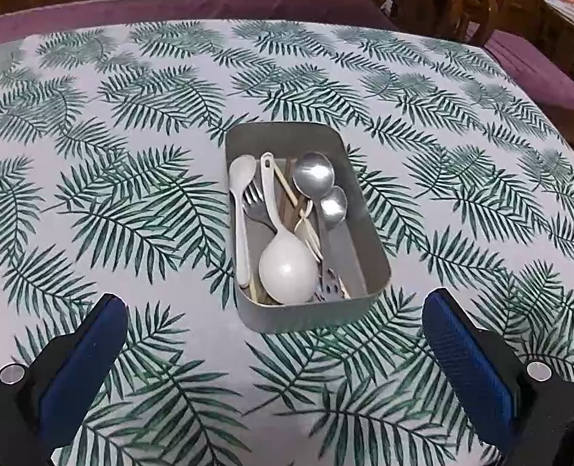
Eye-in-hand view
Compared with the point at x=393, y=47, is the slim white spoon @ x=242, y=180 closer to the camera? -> yes
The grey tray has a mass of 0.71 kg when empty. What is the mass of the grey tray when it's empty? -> The empty grey tray has a mass of 0.71 kg.
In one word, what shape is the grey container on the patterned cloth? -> Rectangular
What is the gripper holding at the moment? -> The gripper isn't holding anything.
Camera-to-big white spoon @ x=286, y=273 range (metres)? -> 0.309 metres
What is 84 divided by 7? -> 84 divided by 7 is 12.
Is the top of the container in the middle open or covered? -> Open, with no lid
